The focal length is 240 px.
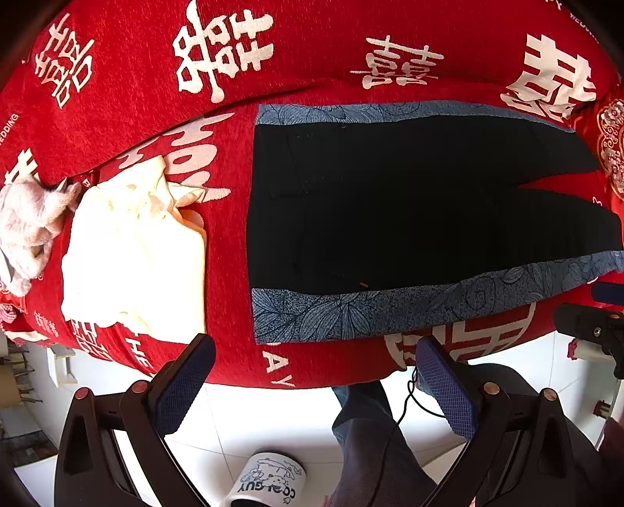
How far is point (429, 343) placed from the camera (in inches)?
3.71

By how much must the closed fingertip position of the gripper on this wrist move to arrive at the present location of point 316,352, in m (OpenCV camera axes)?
(0.004, 0.082, 0.184)

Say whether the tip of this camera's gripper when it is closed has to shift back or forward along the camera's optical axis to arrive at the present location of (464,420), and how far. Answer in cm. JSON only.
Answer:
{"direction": "back", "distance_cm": 7.5}

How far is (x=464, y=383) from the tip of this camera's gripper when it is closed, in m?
0.084

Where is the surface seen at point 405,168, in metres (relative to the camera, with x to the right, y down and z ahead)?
(0.130, -0.140, 0.309)

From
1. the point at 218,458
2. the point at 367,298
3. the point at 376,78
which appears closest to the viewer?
the point at 367,298

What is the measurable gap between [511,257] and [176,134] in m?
0.648

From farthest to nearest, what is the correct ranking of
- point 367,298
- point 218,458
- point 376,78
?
point 218,458 → point 376,78 → point 367,298

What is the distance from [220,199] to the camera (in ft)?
1.117

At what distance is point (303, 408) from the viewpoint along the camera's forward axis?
81.0 centimetres

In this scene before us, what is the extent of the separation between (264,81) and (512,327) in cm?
59.2

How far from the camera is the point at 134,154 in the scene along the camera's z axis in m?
0.415

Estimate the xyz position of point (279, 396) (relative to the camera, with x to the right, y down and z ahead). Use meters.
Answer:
(-0.130, 0.500, 0.826)

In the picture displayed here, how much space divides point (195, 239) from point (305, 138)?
22.0 cm

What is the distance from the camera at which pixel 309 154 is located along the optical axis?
0.325m

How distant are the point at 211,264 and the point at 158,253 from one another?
0.307 feet

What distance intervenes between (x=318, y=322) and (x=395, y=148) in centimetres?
27.6

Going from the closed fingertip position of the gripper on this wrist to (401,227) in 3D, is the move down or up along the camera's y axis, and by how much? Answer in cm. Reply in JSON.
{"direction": "up", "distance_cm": 8.3}

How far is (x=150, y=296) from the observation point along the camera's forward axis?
0.318 m

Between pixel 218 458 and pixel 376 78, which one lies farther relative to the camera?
pixel 218 458

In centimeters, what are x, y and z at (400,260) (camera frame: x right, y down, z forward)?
(10.3, -0.7, 27.7)

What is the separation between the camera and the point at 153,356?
34.7cm

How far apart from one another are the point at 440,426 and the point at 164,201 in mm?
1183

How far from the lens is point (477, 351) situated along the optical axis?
31.0cm

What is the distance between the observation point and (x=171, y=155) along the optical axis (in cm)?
38.2

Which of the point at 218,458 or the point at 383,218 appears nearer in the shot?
the point at 383,218

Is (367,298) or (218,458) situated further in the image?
(218,458)
